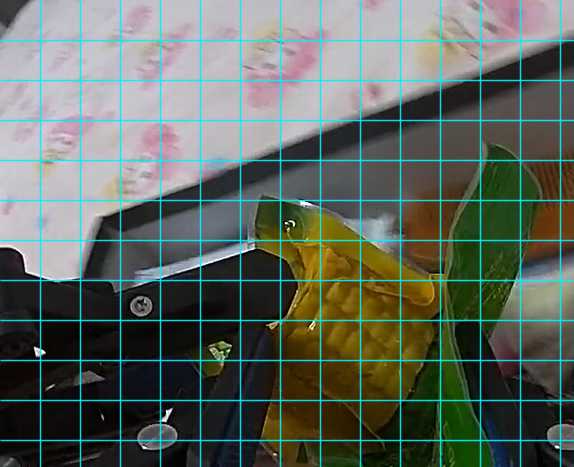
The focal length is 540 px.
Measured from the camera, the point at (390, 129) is 21.8 centimetres away.
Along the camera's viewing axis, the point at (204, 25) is 54.0 centimetres out.
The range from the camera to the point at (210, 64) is 49.0 centimetres.
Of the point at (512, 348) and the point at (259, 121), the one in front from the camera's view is the point at (512, 348).
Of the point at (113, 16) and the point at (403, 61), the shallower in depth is the point at (403, 61).
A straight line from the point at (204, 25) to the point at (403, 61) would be 27.6 centimetres long.
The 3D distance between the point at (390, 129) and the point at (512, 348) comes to 10.2 centimetres.
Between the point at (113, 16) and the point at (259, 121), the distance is 48.1 centimetres.
